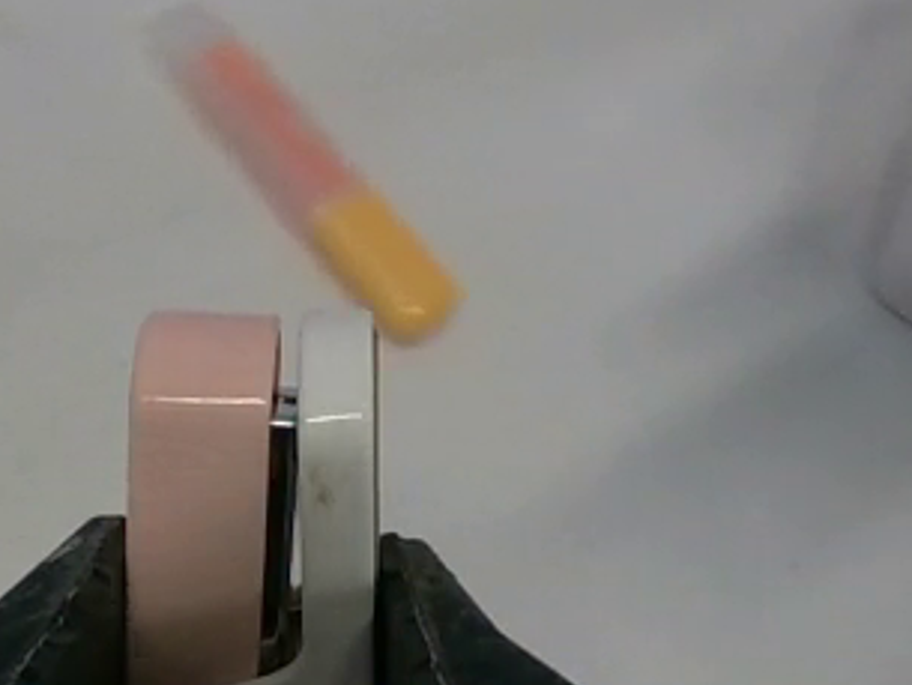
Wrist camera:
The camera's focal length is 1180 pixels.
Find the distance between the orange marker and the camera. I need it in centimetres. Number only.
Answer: 32.9
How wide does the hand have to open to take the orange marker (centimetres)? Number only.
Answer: 2.3
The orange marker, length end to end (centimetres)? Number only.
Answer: 12.5
